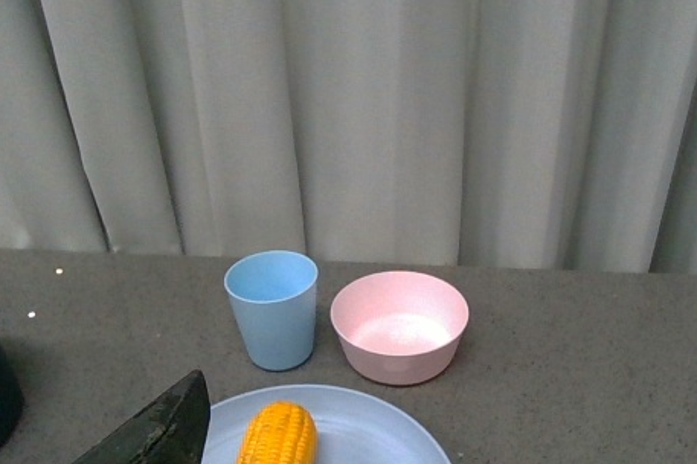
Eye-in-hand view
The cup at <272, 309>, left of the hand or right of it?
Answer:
left
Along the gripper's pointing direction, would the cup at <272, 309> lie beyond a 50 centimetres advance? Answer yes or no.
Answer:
no
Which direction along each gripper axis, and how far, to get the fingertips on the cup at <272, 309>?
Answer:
10.8 centimetres left, 21.4 centimetres down, 32.0 centimetres forward
